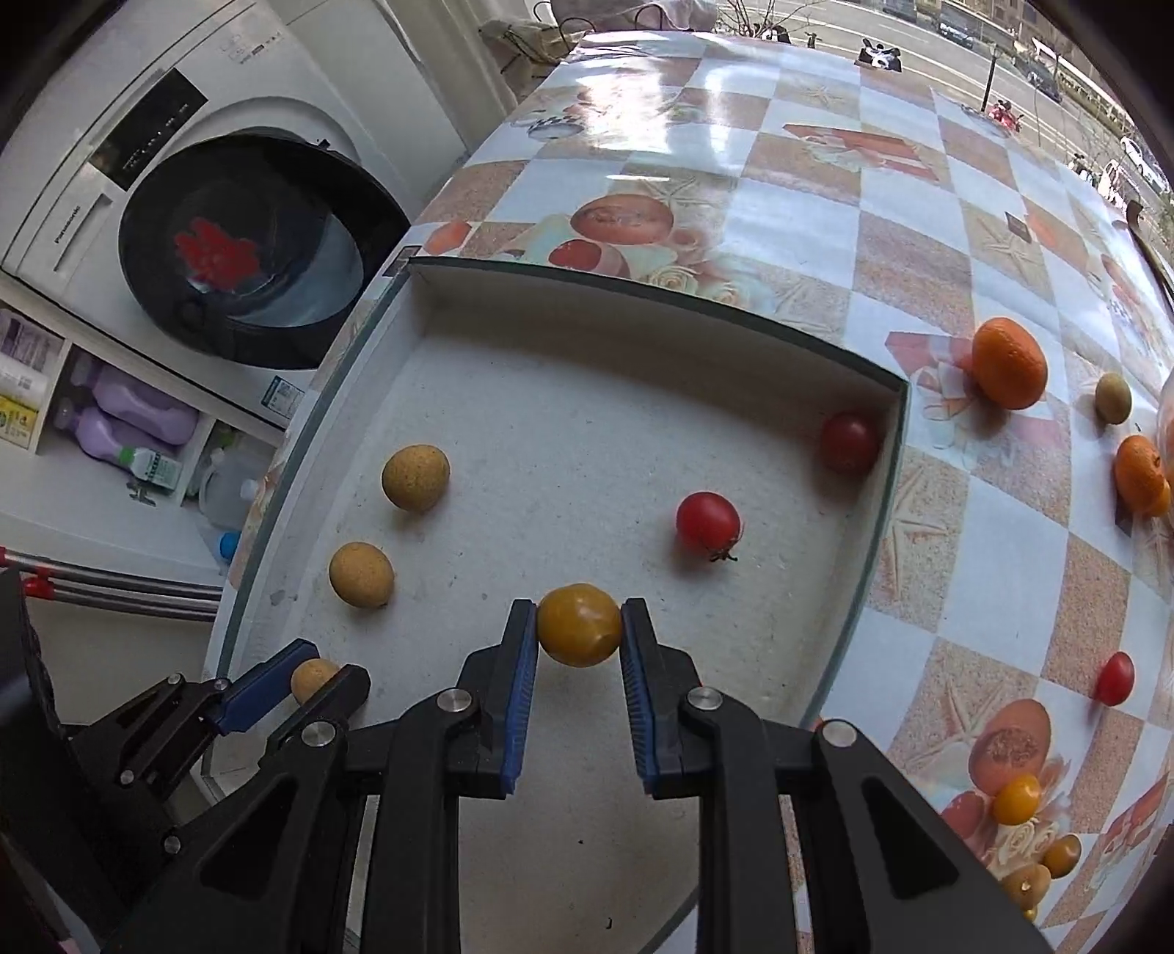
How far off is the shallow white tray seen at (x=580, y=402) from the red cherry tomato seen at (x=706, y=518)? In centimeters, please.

The distance from the red cherry tomato seen at (x=706, y=518) to the shallow white tray seen at (x=580, y=402) is 6.9 cm.

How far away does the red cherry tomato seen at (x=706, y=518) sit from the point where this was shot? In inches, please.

Along the camera's viewing axis, the red cherry tomato seen at (x=706, y=518) is 5.1 in out.

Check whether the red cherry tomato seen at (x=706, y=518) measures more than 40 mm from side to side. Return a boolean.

false

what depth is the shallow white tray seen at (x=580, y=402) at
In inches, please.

From where the picture was taken, the shallow white tray seen at (x=580, y=402) is about 6.7 in away.

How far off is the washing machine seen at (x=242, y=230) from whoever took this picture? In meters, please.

Looking through the camera, the washing machine seen at (x=242, y=230) is about 0.358 m away.

